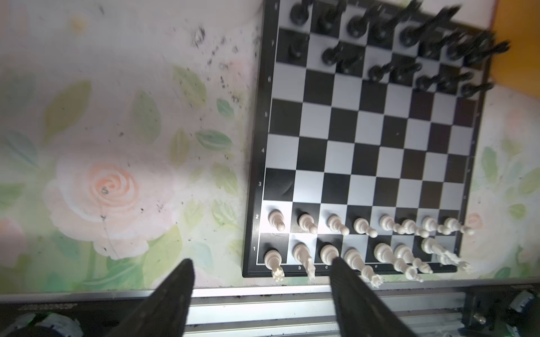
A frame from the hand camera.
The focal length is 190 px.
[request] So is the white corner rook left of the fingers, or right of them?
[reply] Right
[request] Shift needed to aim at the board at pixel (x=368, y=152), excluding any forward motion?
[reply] Right: 11.8 centimetres, then up: 0.3 centimetres
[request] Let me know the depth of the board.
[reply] 21.0 centimetres
